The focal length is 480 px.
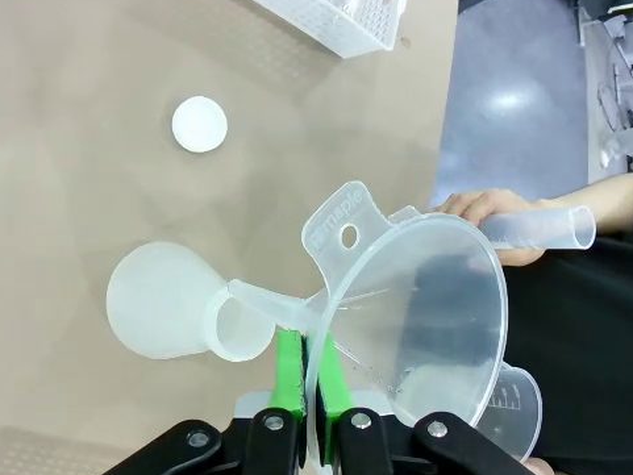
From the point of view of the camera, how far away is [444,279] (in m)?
0.181

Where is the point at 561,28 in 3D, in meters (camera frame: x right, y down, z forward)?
(1.792, -1.511, 2.931)

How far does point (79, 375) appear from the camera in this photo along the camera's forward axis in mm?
370

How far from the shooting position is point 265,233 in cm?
48.9

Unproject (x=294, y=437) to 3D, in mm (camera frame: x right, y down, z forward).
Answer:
(-4, 43, 97)

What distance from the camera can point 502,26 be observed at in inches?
93.41

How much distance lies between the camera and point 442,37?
2.237ft

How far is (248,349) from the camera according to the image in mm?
288

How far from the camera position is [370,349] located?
0.655ft

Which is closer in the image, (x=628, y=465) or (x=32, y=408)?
(x=32, y=408)

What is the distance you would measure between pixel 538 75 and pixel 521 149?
0.617m

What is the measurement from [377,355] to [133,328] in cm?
26.6

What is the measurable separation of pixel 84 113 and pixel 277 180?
208mm

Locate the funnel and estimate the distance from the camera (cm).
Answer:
(420, 301), 19.1 cm

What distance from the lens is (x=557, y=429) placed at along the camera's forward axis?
0.443 m

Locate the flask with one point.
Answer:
[163, 301]

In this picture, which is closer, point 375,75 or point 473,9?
point 375,75

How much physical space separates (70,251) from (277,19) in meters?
0.336

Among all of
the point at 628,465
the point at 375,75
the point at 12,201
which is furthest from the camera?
the point at 375,75
